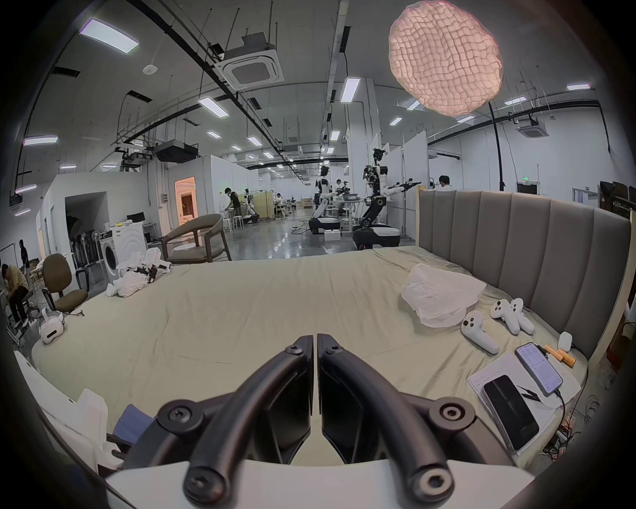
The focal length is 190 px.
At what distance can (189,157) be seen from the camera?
5.598 m

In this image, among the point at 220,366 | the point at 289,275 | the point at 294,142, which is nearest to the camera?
the point at 220,366

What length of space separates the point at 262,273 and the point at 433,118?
8841mm

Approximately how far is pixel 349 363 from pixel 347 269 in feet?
2.606

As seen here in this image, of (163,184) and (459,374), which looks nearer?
(459,374)

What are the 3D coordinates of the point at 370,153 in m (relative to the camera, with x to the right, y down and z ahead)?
(1.685, -3.246, 5.414)

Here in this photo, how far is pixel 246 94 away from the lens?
183.49 inches

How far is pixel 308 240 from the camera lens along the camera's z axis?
3845 mm

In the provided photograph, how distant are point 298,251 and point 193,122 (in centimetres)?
666.1

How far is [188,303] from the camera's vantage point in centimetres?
59.5

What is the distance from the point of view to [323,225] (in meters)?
4.091

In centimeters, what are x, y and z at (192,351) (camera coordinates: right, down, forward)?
(-31.4, 24.1, 36.5)

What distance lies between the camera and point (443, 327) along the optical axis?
395 mm

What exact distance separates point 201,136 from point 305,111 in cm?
424.5

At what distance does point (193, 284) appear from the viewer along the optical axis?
0.770 m

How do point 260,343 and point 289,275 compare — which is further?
point 289,275

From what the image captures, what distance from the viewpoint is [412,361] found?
1.058ft

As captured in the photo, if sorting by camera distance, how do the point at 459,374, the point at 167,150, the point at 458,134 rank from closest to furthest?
1. the point at 459,374
2. the point at 167,150
3. the point at 458,134

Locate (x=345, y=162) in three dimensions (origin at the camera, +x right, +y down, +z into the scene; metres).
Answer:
(1.084, -3.602, 6.843)

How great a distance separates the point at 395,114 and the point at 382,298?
26.166 feet

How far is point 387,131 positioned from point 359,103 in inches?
73.71

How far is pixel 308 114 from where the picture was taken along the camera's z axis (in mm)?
6084

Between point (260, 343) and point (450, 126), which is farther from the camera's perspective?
point (450, 126)
